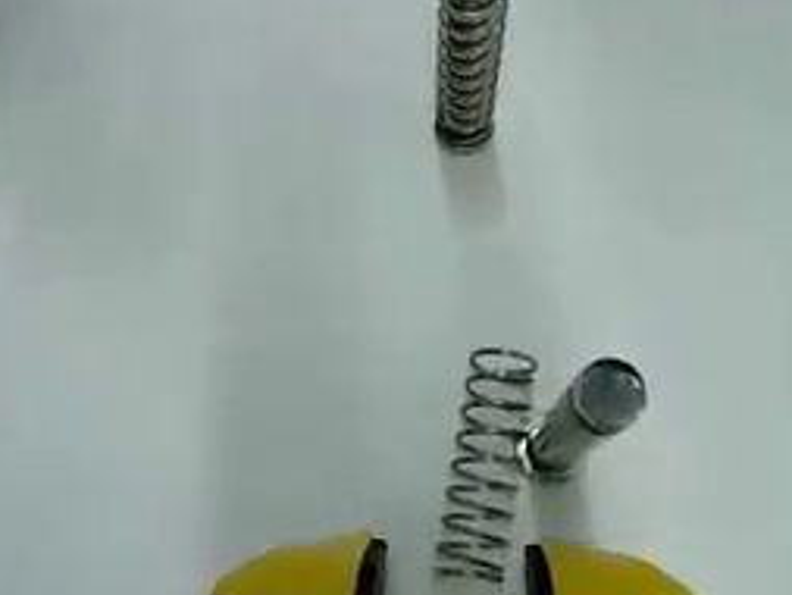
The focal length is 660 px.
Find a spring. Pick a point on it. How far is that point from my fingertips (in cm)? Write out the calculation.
Where the fingertips would meet: at (461, 560), depth ≈ 12.5 cm
Spring: at (474, 527), depth ≈ 14.0 cm
Forward = object depth - fingertip depth = 14.0 - 12.5 = 1.5 cm
Right of the fingertips ≈ 0.3 cm
Down from the fingertips ≈ -0.1 cm
Straight-line distance = sqrt(forward^2 + right^2 + down^2) = sqrt(1.5^2 + 0.3^2 + (-0.1)^2) = 1.5 cm
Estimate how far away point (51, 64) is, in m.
0.202
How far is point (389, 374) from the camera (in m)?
0.156
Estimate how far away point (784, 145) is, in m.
0.186
